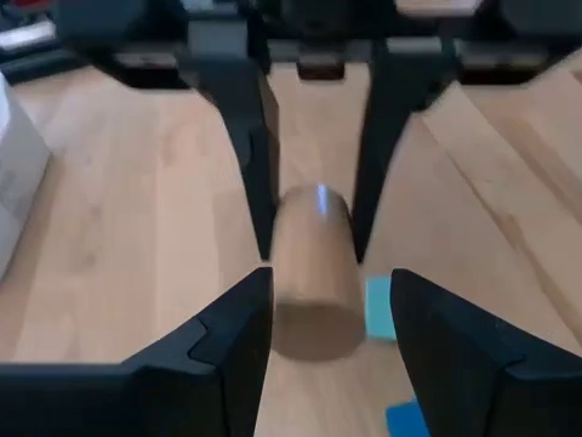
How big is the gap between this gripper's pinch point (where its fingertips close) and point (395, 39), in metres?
0.092

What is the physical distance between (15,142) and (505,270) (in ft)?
1.288

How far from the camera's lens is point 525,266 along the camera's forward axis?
0.236 m

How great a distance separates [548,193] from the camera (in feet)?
0.872

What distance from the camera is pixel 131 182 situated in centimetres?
34.8

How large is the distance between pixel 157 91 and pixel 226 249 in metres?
0.127

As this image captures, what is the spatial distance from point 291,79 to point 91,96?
23.5cm

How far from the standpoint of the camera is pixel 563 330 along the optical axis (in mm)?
208

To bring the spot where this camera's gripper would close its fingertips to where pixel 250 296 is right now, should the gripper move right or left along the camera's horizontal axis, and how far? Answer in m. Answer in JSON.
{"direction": "left", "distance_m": 0.021}

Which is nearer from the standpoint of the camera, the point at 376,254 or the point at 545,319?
the point at 545,319

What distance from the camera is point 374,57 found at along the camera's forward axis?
142 millimetres

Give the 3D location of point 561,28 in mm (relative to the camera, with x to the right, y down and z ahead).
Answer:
(83, -58, 118)

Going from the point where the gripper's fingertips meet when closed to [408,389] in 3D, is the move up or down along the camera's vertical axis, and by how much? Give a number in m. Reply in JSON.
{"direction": "down", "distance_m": 0.070}

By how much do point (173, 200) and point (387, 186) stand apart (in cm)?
17.1

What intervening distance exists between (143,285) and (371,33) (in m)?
0.221

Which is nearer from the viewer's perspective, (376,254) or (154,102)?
(376,254)

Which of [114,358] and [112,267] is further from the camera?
[112,267]

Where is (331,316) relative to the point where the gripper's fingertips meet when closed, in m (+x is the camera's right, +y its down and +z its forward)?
(-0.001, 0.008, 0.002)

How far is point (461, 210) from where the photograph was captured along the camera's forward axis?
0.270 metres

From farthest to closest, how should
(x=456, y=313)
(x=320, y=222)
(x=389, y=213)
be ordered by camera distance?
(x=389, y=213) → (x=320, y=222) → (x=456, y=313)

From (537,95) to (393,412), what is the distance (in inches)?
11.62

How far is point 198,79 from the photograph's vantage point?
13.9cm

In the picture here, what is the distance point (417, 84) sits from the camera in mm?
130

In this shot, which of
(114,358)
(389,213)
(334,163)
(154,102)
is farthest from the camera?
(154,102)

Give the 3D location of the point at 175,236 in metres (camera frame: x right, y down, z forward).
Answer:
(-0.088, 0.013, 0.300)

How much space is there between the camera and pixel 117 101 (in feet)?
1.444

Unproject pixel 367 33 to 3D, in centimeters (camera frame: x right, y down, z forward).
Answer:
(2.8, -6.7, 14.1)
